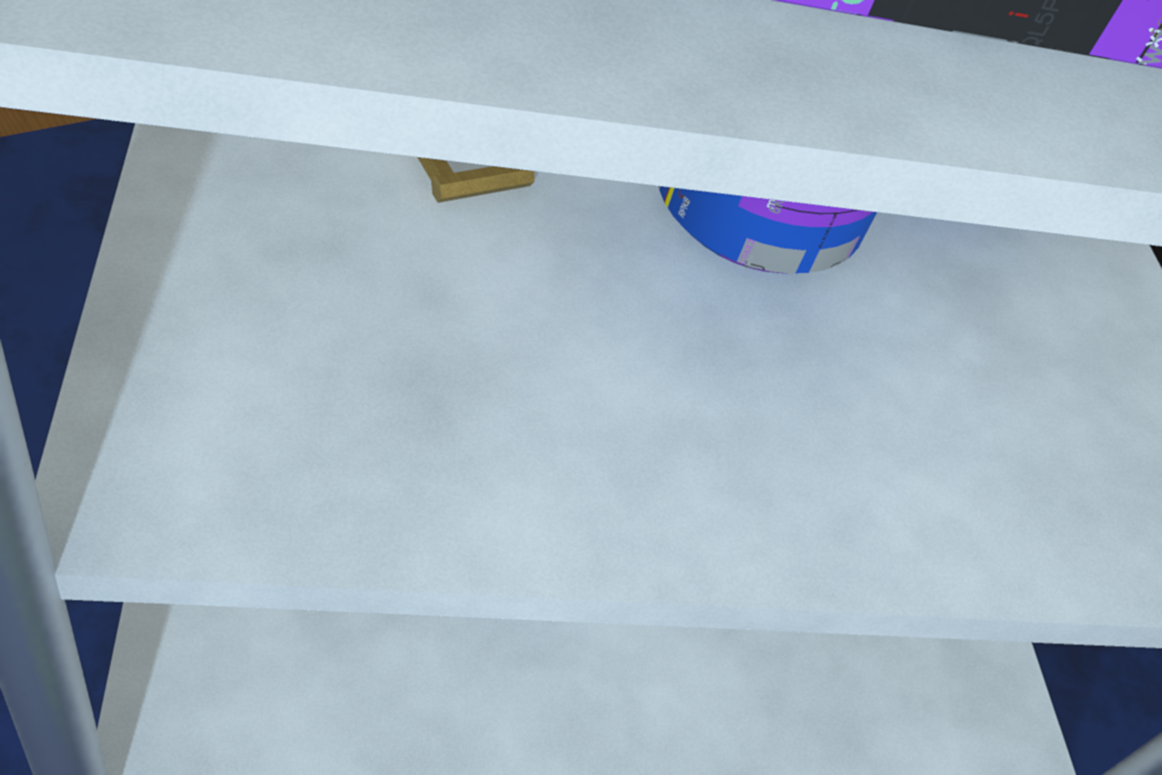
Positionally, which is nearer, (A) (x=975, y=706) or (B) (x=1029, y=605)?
(B) (x=1029, y=605)

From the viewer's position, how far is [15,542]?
0.252 m

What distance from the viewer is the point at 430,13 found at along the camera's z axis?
0.194 metres

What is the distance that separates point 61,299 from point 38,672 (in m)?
0.475

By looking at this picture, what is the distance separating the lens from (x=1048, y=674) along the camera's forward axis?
2.260 feet

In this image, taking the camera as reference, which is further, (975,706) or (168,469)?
(975,706)

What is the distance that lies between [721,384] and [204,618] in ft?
0.701

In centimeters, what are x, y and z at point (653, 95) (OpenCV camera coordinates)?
(1.2, -4.7, 19.2)

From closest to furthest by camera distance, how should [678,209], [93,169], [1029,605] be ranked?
[1029,605] → [678,209] → [93,169]

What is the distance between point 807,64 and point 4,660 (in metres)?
0.231

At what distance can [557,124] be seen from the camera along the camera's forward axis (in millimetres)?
185

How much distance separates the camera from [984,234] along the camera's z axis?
17.06 inches

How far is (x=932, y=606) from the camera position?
0.322m

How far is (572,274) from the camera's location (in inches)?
14.79

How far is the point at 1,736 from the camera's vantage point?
1.795 feet

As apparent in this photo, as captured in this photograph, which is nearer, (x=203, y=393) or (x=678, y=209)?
(x=203, y=393)

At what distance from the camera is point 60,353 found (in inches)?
27.18

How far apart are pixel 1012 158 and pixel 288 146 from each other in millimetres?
254

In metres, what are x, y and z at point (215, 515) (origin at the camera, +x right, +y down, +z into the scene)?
(-0.091, 0.032, 0.294)

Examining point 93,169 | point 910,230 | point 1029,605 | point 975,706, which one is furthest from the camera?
point 93,169

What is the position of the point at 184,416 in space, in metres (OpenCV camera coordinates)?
(-0.104, 0.008, 0.311)

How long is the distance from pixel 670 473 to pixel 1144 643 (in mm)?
146

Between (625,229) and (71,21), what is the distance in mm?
239
